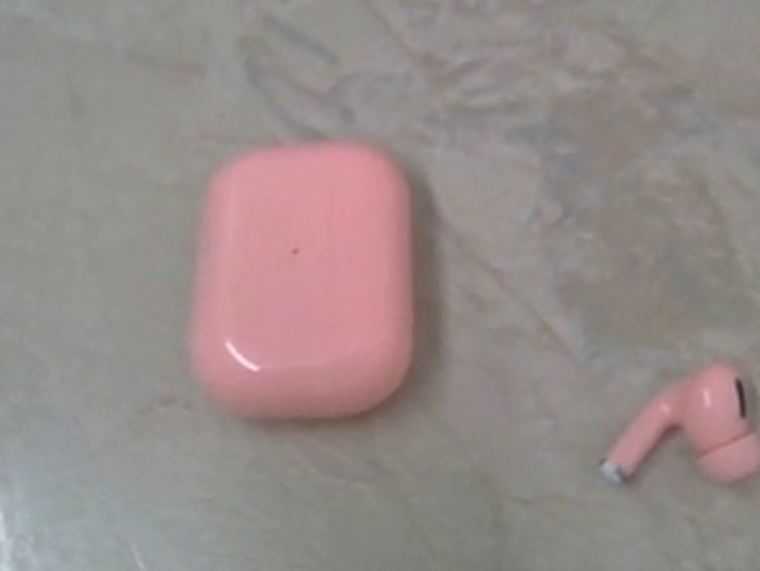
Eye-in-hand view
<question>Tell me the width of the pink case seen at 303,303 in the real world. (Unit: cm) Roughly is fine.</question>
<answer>4 cm</answer>
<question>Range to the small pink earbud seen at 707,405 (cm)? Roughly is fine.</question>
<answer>19 cm</answer>
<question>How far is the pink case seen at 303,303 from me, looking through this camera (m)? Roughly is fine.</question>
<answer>0.20 m</answer>
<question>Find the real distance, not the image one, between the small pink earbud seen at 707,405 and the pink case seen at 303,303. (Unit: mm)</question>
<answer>82 mm</answer>
